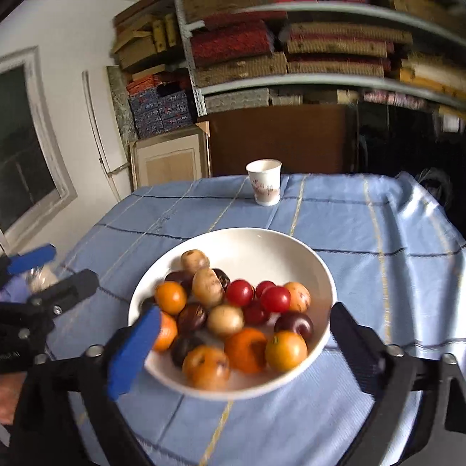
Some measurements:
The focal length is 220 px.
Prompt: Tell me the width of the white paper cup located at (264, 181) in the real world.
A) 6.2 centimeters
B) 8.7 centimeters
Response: A) 6.2 centimeters

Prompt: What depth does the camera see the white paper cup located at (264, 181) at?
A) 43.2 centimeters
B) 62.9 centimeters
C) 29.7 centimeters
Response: A) 43.2 centimeters

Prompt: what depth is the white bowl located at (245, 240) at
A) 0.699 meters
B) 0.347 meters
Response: B) 0.347 meters

